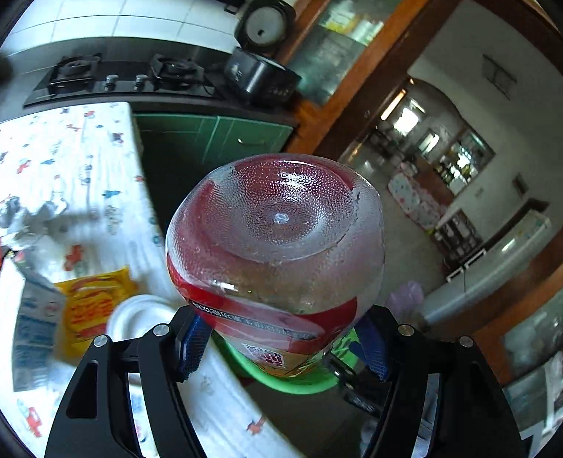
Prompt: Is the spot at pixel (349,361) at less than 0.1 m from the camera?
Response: No

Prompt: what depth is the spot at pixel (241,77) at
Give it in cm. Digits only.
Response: 73.3

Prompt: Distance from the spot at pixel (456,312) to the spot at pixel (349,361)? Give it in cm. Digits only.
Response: 148.9

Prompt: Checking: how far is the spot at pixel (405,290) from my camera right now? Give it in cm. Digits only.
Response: 156.9

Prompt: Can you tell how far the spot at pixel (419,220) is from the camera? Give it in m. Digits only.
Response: 3.342

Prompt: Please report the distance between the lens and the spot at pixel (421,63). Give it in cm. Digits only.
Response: 317.5

